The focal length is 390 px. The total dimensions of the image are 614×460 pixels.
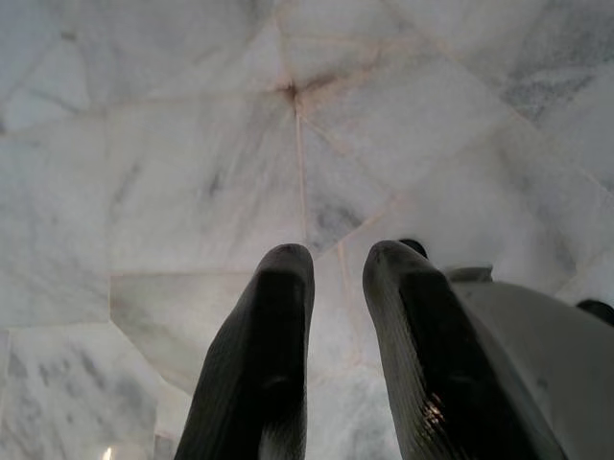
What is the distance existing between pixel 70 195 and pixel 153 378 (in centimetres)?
39.1

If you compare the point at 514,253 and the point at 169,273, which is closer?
the point at 514,253

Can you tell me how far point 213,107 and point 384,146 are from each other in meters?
0.31

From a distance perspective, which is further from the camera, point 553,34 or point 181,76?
point 181,76

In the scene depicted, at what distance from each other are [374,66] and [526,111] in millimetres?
257

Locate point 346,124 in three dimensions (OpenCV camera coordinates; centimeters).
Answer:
(6.2, -18.1, 66.5)

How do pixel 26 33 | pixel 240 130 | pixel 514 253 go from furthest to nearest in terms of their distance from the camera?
pixel 26 33 → pixel 240 130 → pixel 514 253

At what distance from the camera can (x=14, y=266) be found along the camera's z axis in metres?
0.78

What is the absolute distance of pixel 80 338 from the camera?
0.75 meters

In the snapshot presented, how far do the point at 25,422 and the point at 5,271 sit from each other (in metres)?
0.30

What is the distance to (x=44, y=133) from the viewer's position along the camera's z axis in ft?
2.63

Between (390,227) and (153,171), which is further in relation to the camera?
(153,171)

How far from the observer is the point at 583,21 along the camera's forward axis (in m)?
0.62

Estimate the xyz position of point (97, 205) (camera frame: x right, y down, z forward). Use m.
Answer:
(-0.411, -0.048, 0.752)

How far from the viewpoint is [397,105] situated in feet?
2.15

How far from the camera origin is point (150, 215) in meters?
0.72

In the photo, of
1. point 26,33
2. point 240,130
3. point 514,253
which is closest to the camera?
point 514,253

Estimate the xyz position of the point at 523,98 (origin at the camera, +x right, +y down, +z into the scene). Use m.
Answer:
(0.345, -0.214, 0.628)

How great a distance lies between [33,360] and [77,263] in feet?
0.70

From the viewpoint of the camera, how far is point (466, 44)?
644mm

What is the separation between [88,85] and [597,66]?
0.92 meters

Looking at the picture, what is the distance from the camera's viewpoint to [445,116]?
64.3 centimetres

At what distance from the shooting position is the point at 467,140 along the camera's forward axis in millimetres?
636
